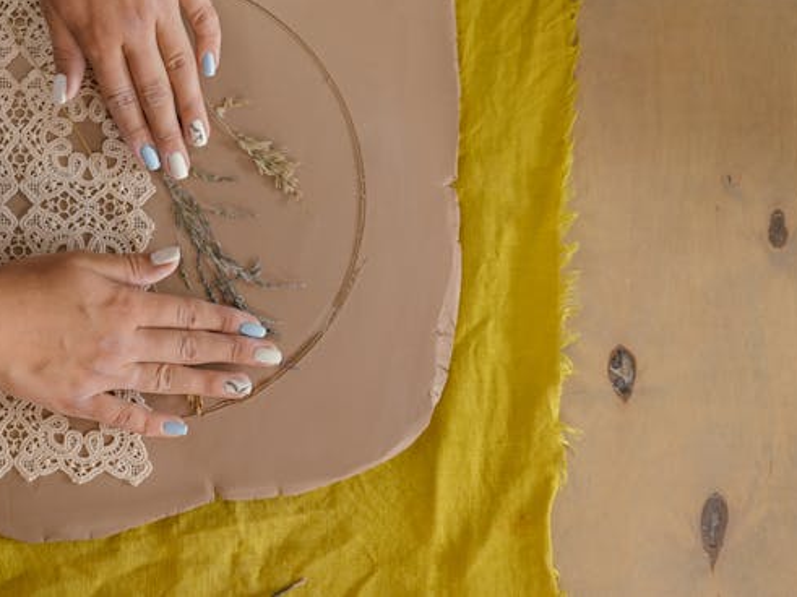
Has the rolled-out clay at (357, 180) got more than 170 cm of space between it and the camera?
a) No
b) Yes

a)

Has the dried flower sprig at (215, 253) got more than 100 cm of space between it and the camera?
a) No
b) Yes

a)

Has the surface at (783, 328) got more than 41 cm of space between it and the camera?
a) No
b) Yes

b)

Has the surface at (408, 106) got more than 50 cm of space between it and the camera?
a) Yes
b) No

a)

